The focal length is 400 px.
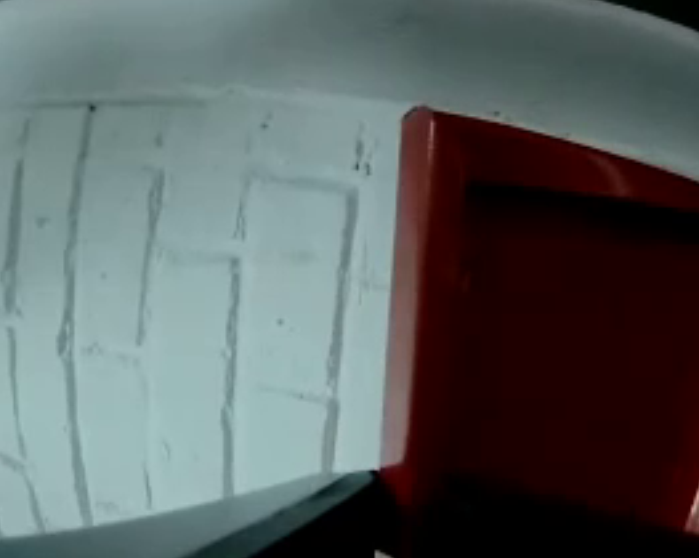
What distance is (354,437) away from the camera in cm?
24.3

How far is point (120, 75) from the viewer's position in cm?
24.4

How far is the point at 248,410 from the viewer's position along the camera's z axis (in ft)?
0.82

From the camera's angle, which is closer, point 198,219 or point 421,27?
point 421,27

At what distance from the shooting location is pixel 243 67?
23.3 centimetres

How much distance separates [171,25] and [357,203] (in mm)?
169

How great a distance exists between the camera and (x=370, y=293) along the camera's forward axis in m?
0.24

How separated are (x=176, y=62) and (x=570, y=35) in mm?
248

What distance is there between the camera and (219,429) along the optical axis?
253 millimetres

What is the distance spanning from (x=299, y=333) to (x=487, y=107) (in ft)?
0.58

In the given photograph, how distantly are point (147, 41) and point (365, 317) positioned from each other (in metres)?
0.23

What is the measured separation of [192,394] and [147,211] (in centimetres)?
12.0

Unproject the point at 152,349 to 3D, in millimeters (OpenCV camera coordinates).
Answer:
(-130, 45, 256)

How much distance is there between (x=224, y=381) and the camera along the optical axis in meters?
0.25

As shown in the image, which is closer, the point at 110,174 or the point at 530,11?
the point at 530,11

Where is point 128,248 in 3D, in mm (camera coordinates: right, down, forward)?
(-144, -20, 253)

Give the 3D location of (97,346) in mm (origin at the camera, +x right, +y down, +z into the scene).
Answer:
(-175, 45, 261)

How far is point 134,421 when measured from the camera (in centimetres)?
26.1

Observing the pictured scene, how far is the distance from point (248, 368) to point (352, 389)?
6.6 centimetres

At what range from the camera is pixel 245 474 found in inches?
9.96
